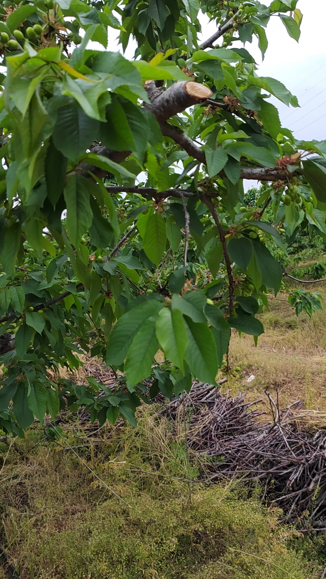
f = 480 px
The segment joining the green leaf near (78,207) and the spot at pixel (314,175) has a length of 0.523 m.
The picture puts the green leaf near (78,207) at a depth of 0.744 m.
For the spot at pixel (45,57) versus the spot at pixel (300,166), closer to the camera is the spot at pixel (45,57).
